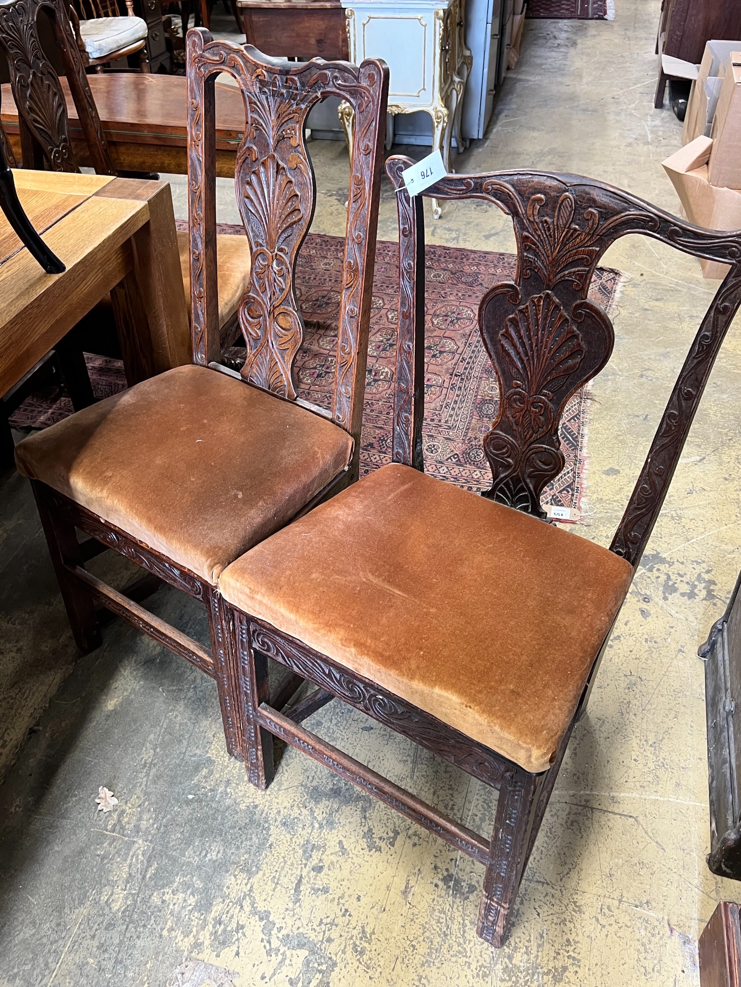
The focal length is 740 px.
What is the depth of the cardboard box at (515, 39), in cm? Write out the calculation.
Edge pixels: (519, 15), (512, 69)
Physical size ~ 36.7 cm
Apparent size = sqrt((519 - 512)**2 + (69 - 15)**2) = 54 px
Depth = focal length * physical size / apparent size = 740 * 36.7 / 54 = 502.9 cm
